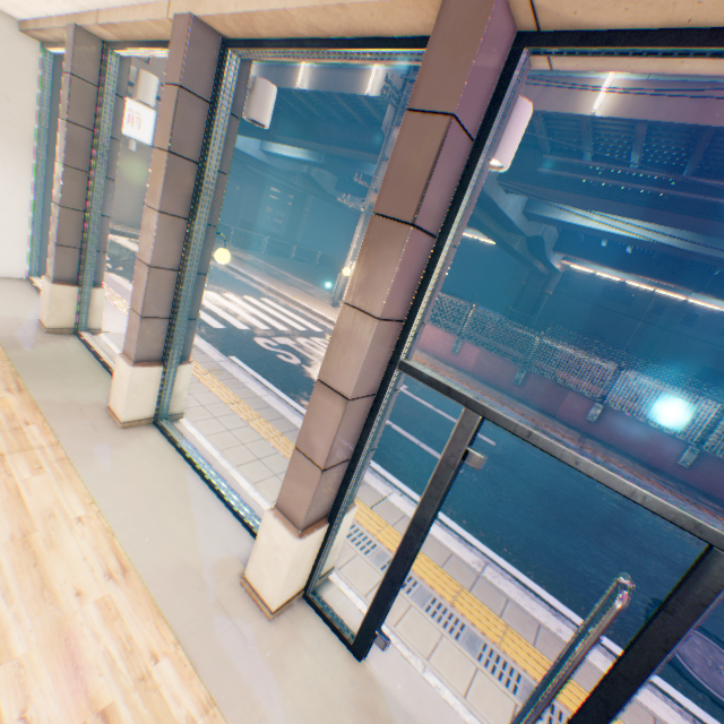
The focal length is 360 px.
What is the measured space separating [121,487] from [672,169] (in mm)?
19215

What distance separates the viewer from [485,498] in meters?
6.07

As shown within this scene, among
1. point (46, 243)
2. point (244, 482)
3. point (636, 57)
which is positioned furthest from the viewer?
point (46, 243)

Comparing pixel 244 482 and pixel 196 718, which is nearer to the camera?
pixel 196 718

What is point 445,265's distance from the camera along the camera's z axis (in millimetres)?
2557

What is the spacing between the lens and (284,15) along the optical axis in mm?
2645

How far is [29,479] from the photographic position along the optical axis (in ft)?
10.9

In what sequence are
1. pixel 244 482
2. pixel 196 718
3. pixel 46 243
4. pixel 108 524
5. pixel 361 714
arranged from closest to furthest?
1. pixel 196 718
2. pixel 361 714
3. pixel 108 524
4. pixel 244 482
5. pixel 46 243

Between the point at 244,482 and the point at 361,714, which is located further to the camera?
the point at 244,482

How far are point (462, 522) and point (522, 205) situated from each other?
71.1ft

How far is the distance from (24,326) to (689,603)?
8.17 m

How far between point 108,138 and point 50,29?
5.98ft

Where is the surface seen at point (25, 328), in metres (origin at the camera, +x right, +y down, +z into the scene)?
(-5.30, -0.53, 5.70)

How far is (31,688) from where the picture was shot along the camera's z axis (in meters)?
2.09

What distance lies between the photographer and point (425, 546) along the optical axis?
4.23 metres

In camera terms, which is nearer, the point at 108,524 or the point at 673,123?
the point at 108,524

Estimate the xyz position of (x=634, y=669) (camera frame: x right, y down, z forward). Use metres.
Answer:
(1.35, 1.53, 1.80)

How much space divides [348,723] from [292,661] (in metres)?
0.54

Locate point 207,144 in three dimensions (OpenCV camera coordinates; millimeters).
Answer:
(-1562, -2203, 3662)

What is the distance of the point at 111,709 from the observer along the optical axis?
6.97 ft

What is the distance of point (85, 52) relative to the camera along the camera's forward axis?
478 cm

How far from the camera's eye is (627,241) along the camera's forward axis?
773 inches

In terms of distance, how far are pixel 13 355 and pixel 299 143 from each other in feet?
82.5
